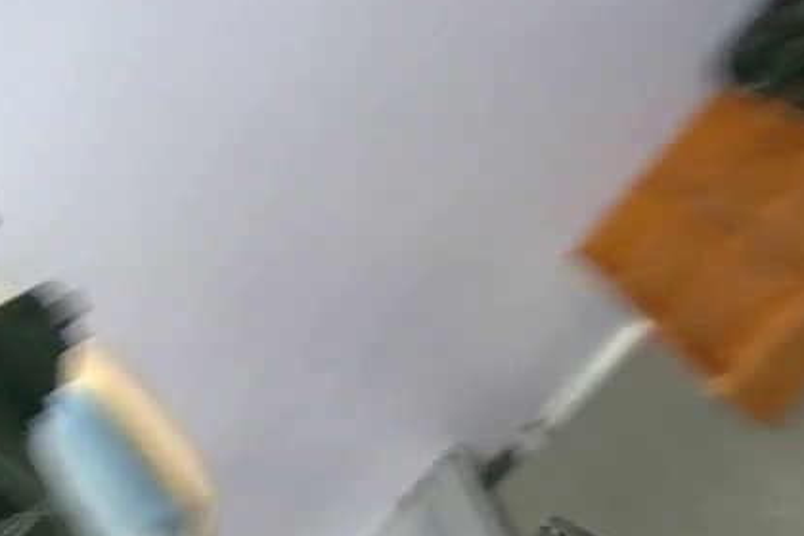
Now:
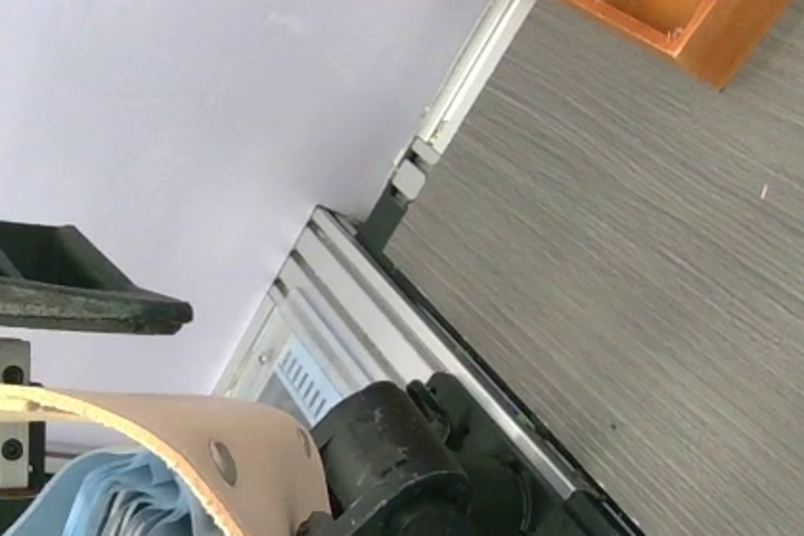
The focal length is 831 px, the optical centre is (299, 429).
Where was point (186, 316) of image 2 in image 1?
moved
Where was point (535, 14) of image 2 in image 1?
[647, 341]
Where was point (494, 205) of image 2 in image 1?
[584, 477]
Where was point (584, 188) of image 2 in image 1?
[652, 480]
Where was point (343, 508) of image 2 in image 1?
out of view
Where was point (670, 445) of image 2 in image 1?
out of view
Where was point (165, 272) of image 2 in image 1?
[321, 467]
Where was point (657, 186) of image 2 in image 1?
[703, 491]
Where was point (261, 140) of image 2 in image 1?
[420, 386]
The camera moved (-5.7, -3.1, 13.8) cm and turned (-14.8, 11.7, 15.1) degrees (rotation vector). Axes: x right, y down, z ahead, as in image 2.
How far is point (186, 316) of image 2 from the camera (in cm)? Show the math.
Match in image 1: it moved, so can't triangulate
Depth by eye: about 15.7 cm
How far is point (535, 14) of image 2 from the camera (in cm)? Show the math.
Match in image 1: (647, 341)
Lens distortion: small
Without the rotation = (647, 341) rotated by (14.8, -11.7, -15.1) degrees = (417, 57)
Disparity in x = 417 - 535 = -118 px
Pixels from centre = 417 - 299 = 118 px
Depth = (focal length * move right - pixels from centre * move ahead) / disparity = (831 * (-5.7) - 118 * 13.8) / (-118) = (-4736.7 - 1628.4) / (-118) = -6365.1 / (-118) = 53.9 cm
